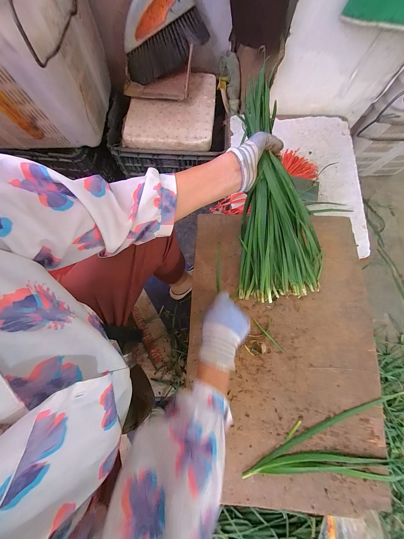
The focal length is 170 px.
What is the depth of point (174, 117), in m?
0.64
